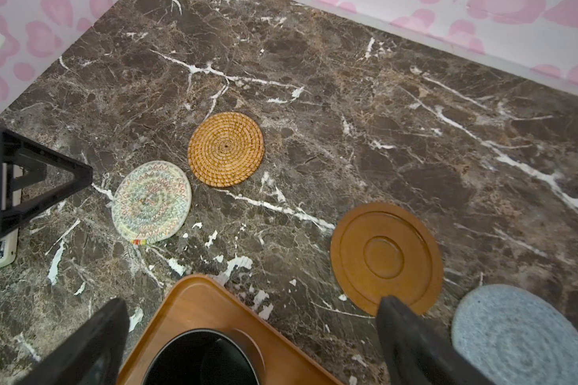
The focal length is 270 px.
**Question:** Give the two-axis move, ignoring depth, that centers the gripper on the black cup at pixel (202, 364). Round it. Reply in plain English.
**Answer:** 5 centimetres to the left and 20 centimetres down in the end effector's frame.

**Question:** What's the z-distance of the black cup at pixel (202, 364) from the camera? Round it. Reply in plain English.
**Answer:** That's 27 centimetres.

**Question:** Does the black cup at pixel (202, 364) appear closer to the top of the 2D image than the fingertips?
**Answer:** No.

